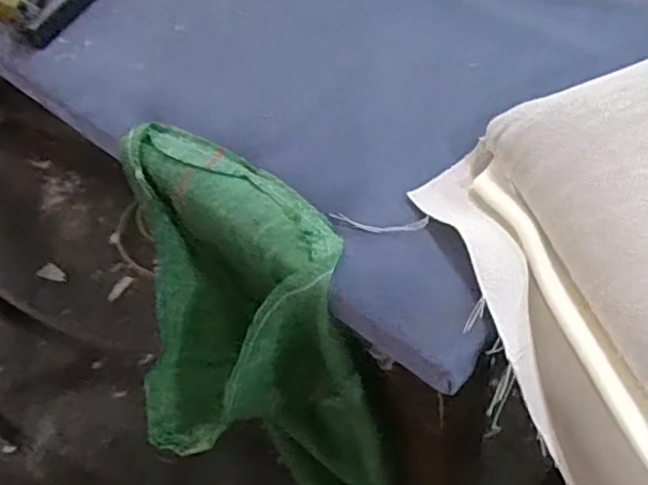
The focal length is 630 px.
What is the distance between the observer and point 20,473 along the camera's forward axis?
1273mm

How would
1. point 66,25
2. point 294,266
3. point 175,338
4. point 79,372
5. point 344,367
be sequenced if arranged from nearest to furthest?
point 294,266 → point 344,367 → point 175,338 → point 66,25 → point 79,372

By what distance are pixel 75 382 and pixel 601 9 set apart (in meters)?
1.22

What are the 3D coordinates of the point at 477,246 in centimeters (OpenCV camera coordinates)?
(10.6, 0.3, 42.8)

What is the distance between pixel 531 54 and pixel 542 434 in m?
0.34

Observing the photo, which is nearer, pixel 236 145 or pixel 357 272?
pixel 357 272

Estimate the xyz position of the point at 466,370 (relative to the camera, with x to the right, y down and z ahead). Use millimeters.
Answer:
(95, 85, 415)

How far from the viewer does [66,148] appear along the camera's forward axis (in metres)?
1.51

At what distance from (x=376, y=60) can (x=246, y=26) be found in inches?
5.79

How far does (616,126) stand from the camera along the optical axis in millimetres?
419

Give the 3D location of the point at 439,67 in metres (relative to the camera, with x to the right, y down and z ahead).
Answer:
(0.106, -0.159, 0.560)

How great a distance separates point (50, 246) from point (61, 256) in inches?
1.31

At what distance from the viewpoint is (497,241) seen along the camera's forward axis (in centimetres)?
43.3

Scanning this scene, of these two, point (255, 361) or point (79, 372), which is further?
point (79, 372)

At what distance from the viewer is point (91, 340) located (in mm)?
1429

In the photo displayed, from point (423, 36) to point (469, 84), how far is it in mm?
77

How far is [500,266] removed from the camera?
1.389 feet

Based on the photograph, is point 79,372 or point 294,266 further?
point 79,372

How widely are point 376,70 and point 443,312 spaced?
0.824 ft

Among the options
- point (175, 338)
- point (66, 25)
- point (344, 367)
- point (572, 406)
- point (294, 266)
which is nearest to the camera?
point (572, 406)

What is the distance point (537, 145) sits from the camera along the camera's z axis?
0.44 meters

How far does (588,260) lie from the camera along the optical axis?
0.40m

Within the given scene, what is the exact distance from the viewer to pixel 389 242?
458 millimetres
